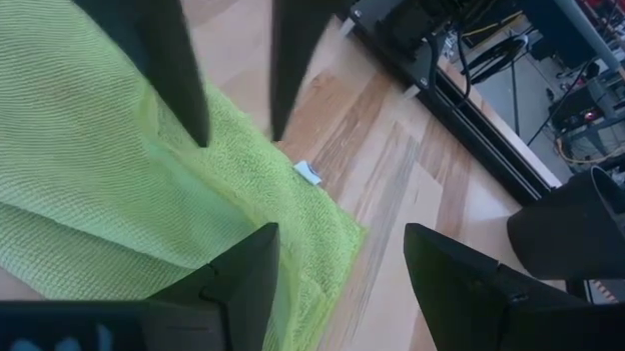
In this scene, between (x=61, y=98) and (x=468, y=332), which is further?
(x=61, y=98)

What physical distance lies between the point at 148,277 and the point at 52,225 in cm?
4.7

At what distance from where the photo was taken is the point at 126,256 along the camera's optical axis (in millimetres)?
152

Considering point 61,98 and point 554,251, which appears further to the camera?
point 554,251

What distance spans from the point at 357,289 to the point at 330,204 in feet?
0.201

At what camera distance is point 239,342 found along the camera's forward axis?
66mm

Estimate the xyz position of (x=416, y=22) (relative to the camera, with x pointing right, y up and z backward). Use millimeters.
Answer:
(115, 170, -359)

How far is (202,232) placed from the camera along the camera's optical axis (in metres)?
0.177

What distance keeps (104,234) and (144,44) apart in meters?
0.098

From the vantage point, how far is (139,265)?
153 mm

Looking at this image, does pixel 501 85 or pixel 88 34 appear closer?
pixel 88 34

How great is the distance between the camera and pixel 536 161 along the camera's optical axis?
549mm

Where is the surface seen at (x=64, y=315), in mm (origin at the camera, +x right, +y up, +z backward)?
(-27, -15, -34)

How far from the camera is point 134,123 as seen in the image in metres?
0.180

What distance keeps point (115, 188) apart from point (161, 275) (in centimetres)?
5.0

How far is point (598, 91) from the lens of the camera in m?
3.649

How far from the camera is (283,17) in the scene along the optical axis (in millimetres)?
87

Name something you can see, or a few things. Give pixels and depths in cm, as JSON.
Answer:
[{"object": "small white tag", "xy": [307, 172], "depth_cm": 23.7}]
